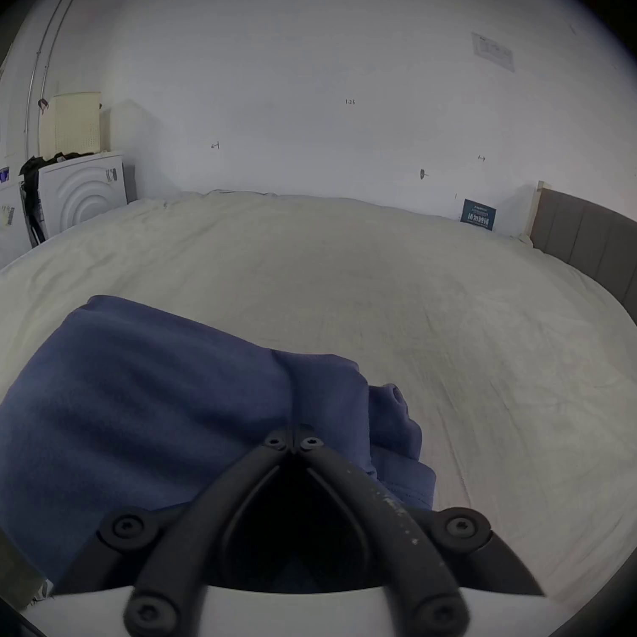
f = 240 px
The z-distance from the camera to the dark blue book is 83.8 centimeters.
